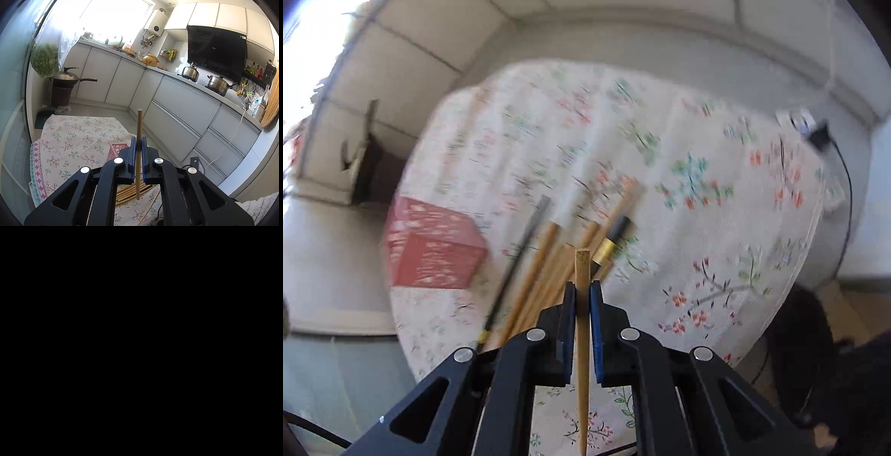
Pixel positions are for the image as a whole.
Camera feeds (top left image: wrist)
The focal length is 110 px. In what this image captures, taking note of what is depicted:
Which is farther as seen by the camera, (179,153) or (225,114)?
(179,153)

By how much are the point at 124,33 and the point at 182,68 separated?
121.7cm

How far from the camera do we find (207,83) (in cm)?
128.5

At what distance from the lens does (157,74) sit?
1.27 m

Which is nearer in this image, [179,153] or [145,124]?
[179,153]

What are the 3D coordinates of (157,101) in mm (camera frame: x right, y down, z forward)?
(201, -145, 1236)

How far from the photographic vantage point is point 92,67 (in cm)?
108.5

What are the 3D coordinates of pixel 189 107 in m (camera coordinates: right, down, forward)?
(0.457, -0.055, 0.906)

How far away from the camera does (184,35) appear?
1305 millimetres

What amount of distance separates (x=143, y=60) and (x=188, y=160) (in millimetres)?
1372

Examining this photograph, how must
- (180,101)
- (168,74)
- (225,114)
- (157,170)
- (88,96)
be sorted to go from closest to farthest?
(157,170)
(225,114)
(180,101)
(168,74)
(88,96)

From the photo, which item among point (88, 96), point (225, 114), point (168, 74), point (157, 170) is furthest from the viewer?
point (88, 96)

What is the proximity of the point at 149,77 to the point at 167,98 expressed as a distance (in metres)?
0.44

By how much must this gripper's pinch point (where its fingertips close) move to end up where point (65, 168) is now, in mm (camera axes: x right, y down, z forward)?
(-269, 166, 154)

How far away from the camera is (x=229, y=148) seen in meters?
0.57

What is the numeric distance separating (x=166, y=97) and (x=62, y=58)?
1.05 metres

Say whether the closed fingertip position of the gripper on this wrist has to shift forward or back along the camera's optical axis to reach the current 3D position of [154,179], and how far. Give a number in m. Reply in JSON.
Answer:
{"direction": "back", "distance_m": 0.066}

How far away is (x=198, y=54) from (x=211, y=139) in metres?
1.22

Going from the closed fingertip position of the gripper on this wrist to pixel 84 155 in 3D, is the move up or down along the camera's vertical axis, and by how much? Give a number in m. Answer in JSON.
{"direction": "down", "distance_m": 0.141}

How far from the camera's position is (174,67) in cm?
171.8

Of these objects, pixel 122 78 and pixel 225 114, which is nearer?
pixel 225 114

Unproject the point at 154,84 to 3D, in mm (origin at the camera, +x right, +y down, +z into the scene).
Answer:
(185, -362, 1293)

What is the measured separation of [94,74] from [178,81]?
0.96 meters

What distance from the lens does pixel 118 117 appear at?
141.6 centimetres

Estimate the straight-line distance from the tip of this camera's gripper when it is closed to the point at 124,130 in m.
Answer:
0.57

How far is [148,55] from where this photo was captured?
1.38 m

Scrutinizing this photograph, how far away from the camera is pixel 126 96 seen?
1.55 meters
